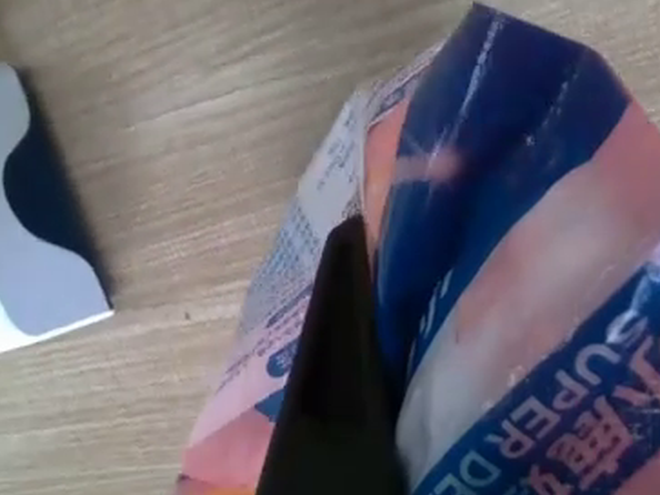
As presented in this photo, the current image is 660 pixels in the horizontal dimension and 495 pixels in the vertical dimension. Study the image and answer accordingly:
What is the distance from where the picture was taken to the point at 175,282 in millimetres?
246

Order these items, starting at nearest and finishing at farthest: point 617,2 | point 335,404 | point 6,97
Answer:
point 335,404 < point 617,2 < point 6,97

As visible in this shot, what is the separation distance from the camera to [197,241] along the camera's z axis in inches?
9.43

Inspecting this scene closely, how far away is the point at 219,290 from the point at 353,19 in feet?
0.373

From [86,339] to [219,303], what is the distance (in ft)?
0.236

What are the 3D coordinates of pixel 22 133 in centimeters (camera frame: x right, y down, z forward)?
(-11.7, -4.3, 22.9)

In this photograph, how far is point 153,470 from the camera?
271 mm

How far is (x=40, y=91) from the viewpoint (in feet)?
0.812

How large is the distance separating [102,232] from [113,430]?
94mm

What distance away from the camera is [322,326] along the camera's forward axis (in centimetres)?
9.1

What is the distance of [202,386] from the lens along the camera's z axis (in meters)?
0.253

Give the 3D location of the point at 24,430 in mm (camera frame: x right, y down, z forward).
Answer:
(-152, 91, 291)

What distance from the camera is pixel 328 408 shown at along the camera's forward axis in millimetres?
81

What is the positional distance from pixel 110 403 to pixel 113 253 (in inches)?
2.82

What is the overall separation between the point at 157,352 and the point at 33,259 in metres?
0.065

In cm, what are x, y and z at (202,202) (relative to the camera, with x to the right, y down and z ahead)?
(-5.0, -1.7, 23.6)

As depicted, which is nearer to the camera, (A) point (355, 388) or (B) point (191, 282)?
(A) point (355, 388)

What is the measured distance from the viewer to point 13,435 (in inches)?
11.58

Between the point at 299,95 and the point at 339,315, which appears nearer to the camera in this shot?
the point at 339,315

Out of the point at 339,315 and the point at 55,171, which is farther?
the point at 55,171

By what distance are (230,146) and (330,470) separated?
172mm

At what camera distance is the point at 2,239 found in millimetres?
209

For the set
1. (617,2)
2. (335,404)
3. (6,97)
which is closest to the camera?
(335,404)
